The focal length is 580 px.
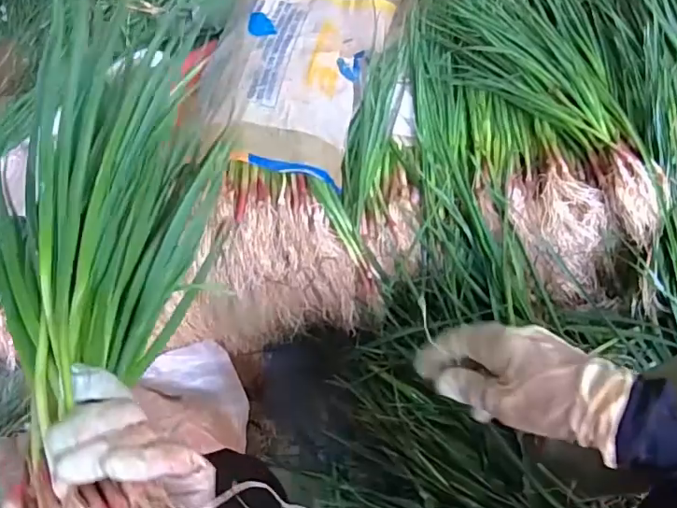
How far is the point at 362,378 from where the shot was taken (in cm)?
84.3

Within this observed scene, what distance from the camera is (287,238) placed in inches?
30.22

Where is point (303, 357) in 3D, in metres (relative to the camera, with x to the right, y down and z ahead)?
(-0.058, 0.170, 0.936)

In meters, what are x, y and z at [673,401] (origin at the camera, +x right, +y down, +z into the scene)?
(0.198, 0.080, 0.290)

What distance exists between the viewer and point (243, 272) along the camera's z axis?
0.761 m

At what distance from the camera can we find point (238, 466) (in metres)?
0.514

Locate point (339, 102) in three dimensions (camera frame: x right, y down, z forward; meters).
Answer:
(-0.001, -0.232, 0.858)

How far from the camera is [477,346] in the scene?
367 mm

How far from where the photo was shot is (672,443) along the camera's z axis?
274 millimetres

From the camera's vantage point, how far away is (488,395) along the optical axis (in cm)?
34.5

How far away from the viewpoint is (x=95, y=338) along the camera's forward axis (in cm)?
33.1

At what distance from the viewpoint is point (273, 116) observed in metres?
0.807
